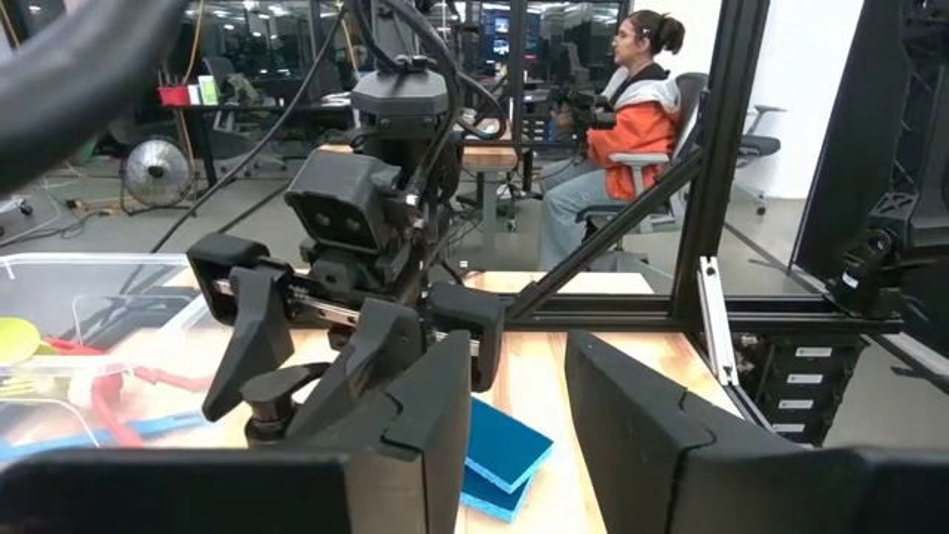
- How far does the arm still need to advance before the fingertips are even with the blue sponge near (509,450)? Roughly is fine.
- 23 cm
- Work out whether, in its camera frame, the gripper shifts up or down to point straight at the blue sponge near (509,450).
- Down
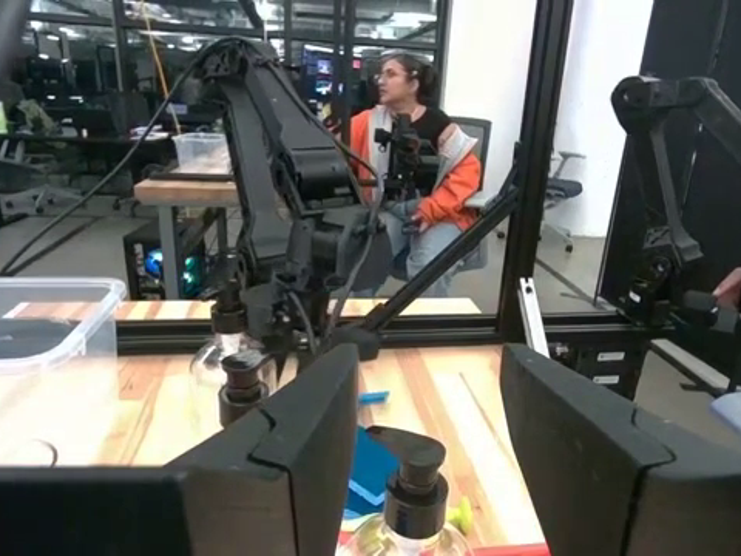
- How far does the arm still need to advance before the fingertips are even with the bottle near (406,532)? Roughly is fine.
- 8 cm
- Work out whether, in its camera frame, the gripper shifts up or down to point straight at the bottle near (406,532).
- Down
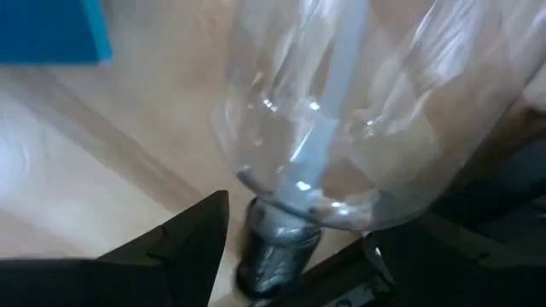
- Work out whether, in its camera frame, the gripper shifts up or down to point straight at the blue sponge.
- Up
